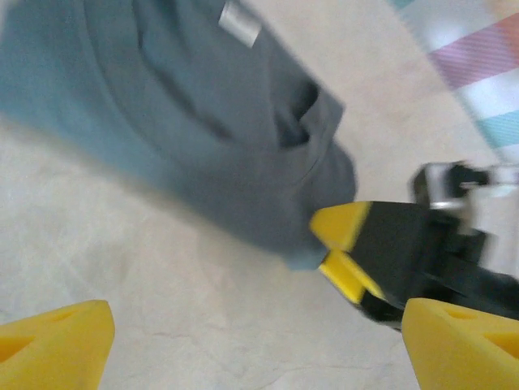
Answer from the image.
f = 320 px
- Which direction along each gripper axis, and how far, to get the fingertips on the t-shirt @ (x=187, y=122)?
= 4.5 cm left; 2.4 cm up; 14.1 cm forward
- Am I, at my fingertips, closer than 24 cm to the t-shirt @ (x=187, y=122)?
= yes
